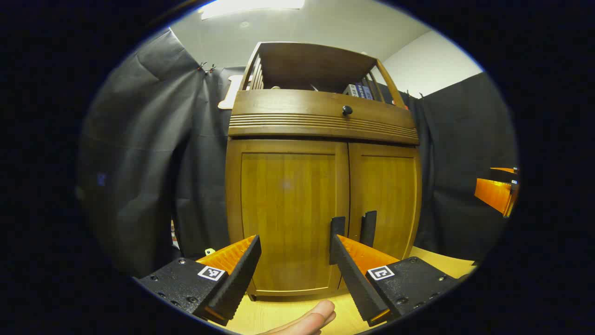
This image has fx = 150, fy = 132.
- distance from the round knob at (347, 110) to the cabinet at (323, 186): 21.5 cm
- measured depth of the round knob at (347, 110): 32.1 cm
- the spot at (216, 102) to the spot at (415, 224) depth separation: 34.4 cm
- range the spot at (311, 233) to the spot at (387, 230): 22.1 cm
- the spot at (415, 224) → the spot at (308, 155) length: 42.6 cm
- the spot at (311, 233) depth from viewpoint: 30.1 cm
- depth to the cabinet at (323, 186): 31.6 cm
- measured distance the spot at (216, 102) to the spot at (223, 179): 49.8 cm
